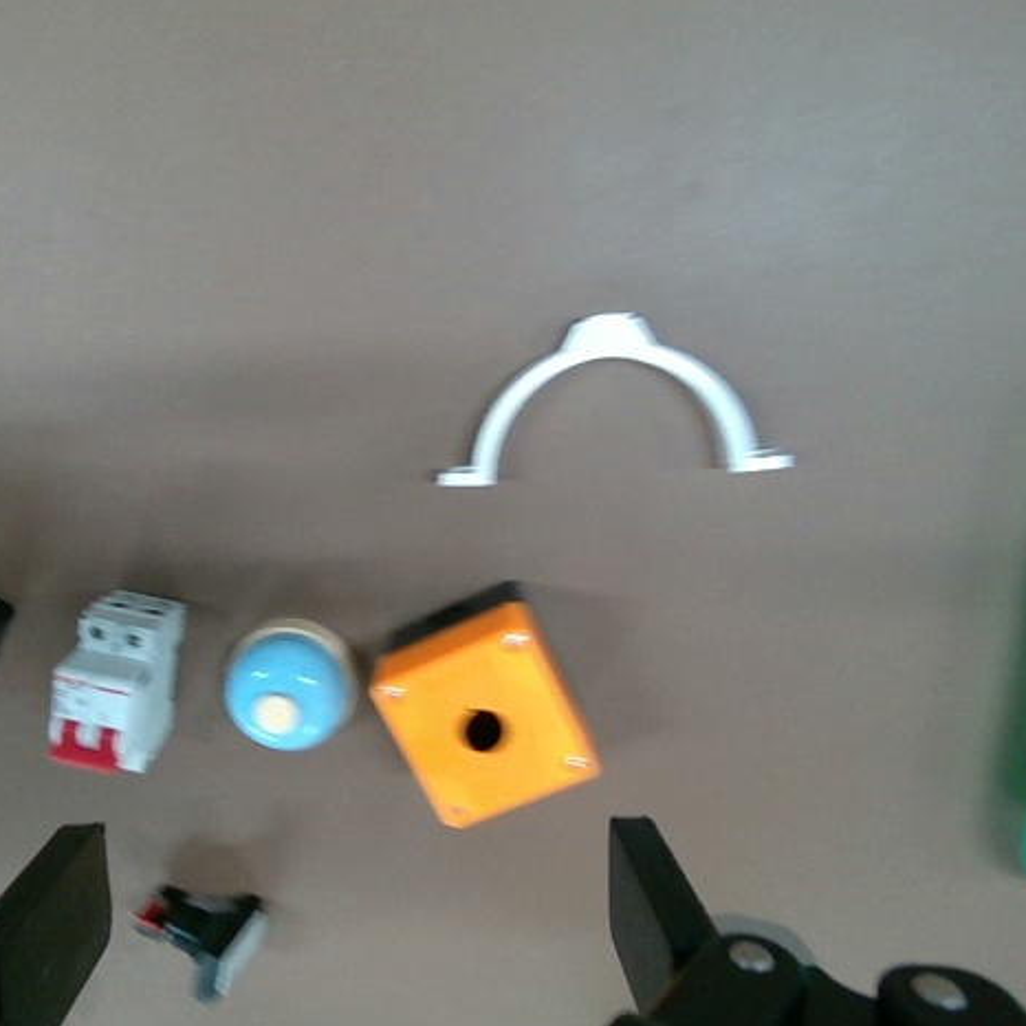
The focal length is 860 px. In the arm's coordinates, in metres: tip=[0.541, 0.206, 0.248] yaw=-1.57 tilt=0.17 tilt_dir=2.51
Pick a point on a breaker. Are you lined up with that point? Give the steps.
Breaker: at (113, 688)
Where the gripper would land: (441, 514)
Error right in the picture ≈ -0.143 m
Error up in the picture ≈ -0.066 m
Picture right, in the arm's axes = (cos(yaw), sin(yaw)) = (cos(-1.57), sin(-1.57)) = (0.001, -1.000)
Picture up, in the arm's axes = (-sin(yaw), cos(yaw)) = (1.000, 0.001)
Move = error right · picture right + error up · picture up = -0.143 · (0.001, -1.000) + (-0.066) · (1.000, 0.001) = (-0.066, 0.143) m
New position = tip + move = (0.541, 0.206) + (-0.066, 0.143) = (0.475, 0.349) m
Distance to move = √((-0.066)² + 0.143²) = 0.157 m
Lined up (within 0.02 m)? 0.157 ≥ 0.02, so no
